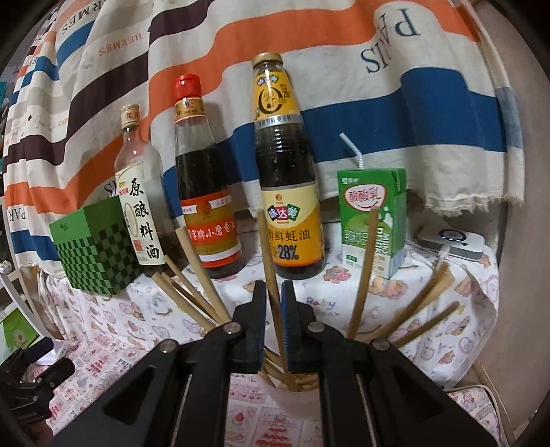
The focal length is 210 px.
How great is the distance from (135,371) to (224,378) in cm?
3.2

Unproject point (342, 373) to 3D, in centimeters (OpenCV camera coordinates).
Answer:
(2.1, 4.4, 5.2)

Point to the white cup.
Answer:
(292,402)

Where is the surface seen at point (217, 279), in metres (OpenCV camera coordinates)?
(-0.068, 0.058, 0.244)

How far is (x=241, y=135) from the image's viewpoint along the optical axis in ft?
0.710

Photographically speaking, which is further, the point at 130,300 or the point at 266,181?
the point at 130,300

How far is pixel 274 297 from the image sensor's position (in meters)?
0.126

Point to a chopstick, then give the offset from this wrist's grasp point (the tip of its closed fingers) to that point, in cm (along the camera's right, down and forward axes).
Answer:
(271,275), offset (-0.3, -0.8, 0.7)

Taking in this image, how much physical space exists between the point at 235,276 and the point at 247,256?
0.051 metres

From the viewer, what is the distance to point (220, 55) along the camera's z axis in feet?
0.596

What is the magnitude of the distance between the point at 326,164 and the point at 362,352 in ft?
0.684

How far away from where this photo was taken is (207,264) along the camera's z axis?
240 mm

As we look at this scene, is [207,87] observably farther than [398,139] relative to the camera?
Yes

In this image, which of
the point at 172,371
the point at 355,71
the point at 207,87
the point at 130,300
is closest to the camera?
the point at 172,371

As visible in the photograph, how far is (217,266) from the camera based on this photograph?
24.1 centimetres

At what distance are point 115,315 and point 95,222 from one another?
7.04 inches

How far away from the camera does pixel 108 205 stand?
0.229 m

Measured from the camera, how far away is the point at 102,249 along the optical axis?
0.699 feet

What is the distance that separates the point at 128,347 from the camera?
11.64 inches
